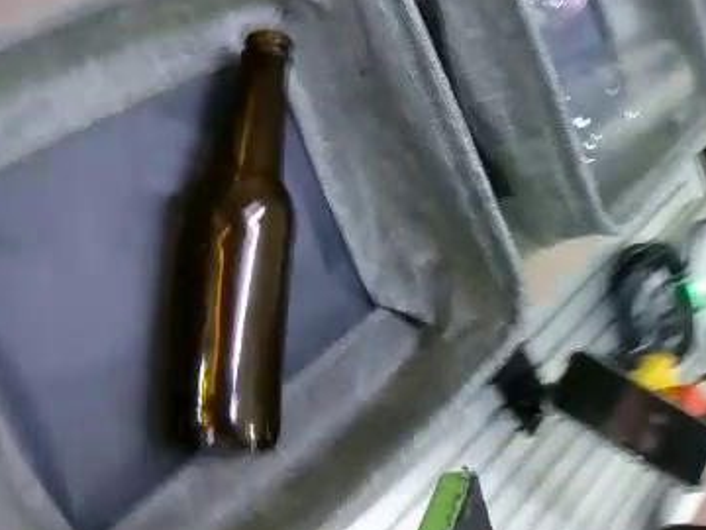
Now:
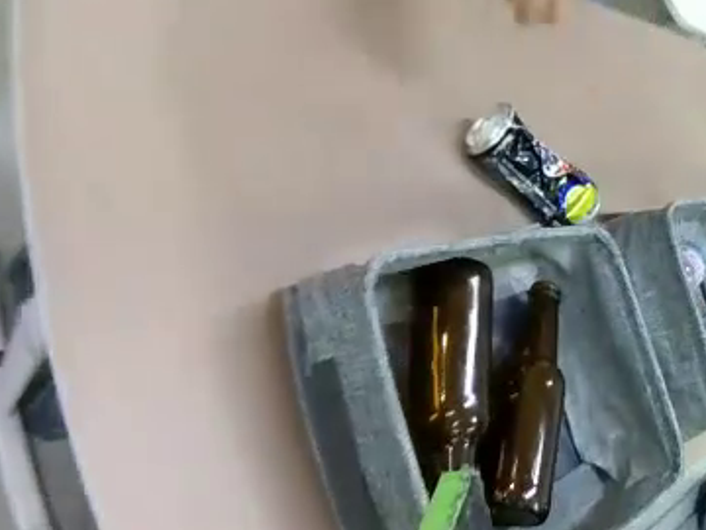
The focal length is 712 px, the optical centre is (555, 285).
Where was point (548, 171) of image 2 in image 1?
out of view
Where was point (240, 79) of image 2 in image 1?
out of view
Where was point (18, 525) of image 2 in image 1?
out of view
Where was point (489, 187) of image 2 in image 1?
out of view
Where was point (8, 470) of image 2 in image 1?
out of view
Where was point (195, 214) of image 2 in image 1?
out of view
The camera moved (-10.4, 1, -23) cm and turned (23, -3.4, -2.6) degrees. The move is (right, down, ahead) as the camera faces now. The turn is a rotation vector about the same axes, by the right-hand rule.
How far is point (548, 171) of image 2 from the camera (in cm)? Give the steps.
Same point in image 1: out of view, so can't triangulate
Depth ≈ 61.8 cm
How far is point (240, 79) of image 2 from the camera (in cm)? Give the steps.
Same point in image 1: out of view, so can't triangulate
Depth ≈ 43.8 cm
